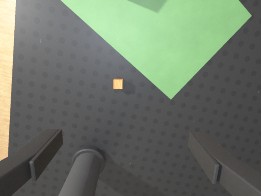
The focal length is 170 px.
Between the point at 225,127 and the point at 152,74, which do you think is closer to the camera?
the point at 152,74

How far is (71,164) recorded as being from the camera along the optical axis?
47.2 cm

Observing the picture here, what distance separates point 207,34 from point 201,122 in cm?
22.2

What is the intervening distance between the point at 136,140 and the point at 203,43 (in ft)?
0.982

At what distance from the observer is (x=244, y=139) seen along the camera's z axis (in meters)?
0.465

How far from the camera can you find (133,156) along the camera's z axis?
0.470 m

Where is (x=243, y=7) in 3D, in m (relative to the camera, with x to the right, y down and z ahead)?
(0.257, -0.205, 0.378)

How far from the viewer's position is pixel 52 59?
0.397m

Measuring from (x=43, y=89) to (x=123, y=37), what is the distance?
23.6 cm

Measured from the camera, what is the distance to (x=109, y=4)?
370 mm

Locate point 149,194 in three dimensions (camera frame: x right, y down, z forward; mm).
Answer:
(57, 291, 505)

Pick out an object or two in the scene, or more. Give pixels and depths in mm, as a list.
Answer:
- block (118, 83): 394 mm

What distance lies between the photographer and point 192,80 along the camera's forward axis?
0.418m

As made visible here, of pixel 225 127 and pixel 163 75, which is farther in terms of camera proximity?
pixel 225 127

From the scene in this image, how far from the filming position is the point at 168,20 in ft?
1.250

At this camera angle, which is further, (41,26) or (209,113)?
(209,113)

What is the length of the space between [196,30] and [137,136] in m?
0.302

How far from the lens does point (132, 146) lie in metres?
0.462
